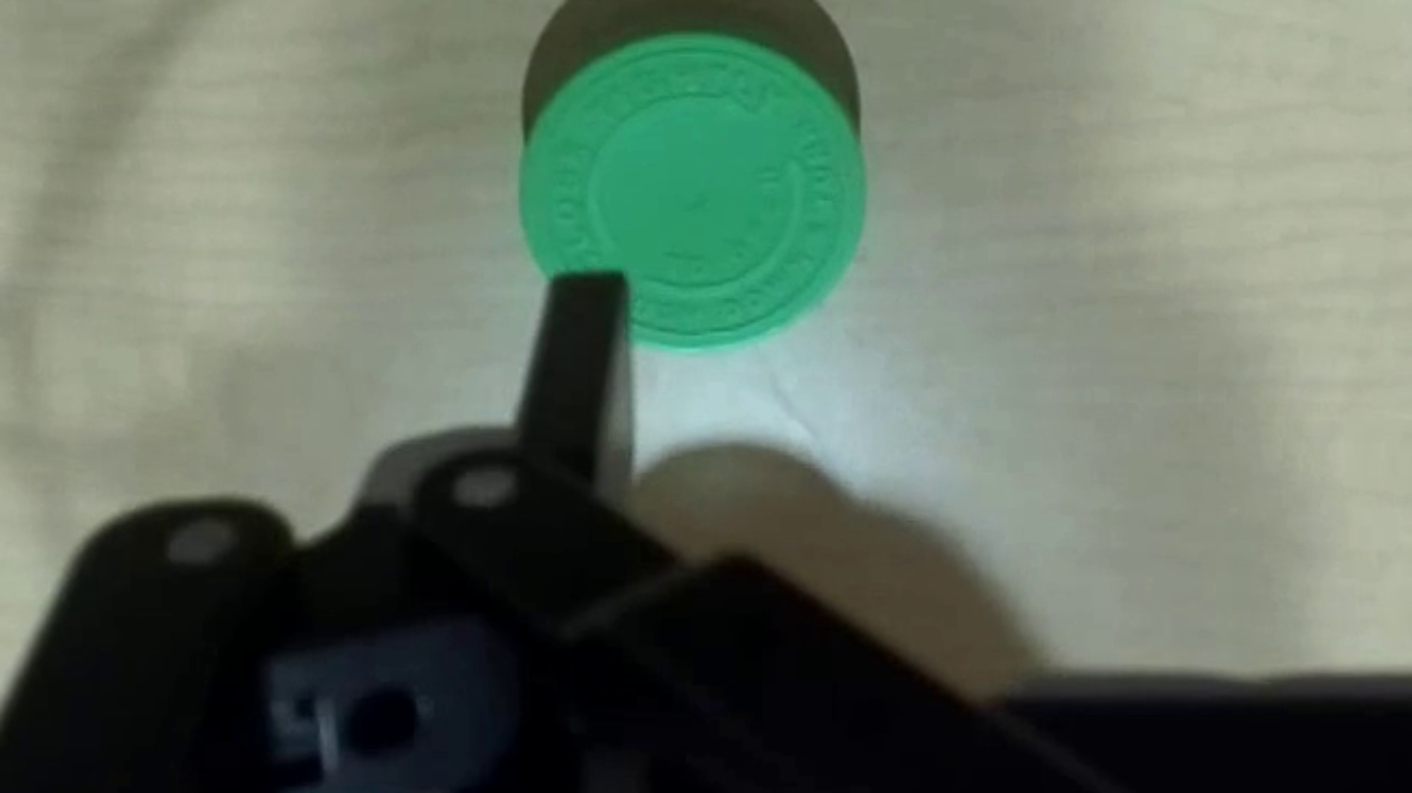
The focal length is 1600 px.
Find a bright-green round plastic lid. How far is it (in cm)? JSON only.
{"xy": [689, 162], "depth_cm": 31.1}
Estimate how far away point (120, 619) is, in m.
0.10
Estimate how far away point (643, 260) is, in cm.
31.7
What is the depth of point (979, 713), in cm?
8.7
